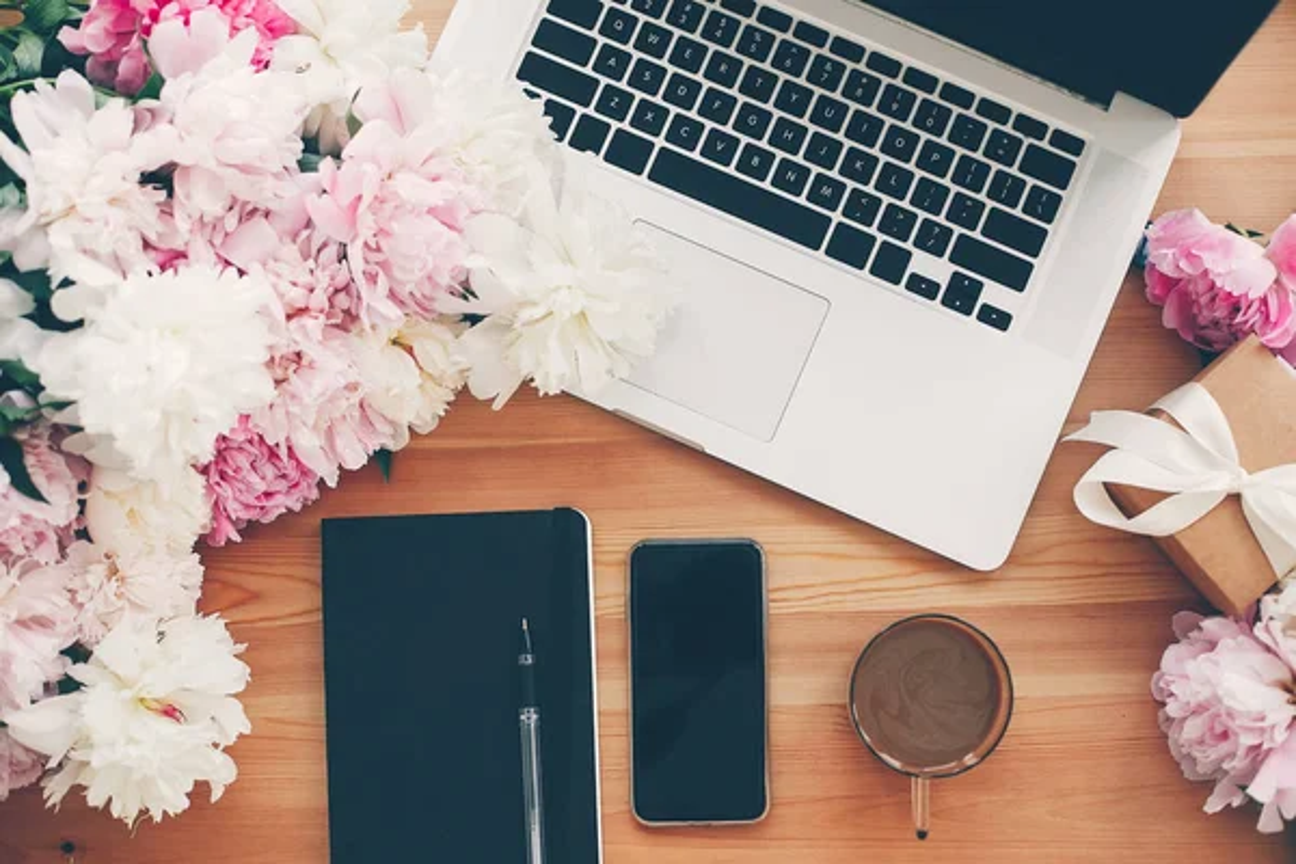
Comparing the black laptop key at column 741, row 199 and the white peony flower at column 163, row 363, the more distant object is the black laptop key.
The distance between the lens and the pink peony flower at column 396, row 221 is 0.793 metres.
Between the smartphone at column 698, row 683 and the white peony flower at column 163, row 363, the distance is 0.361 metres.
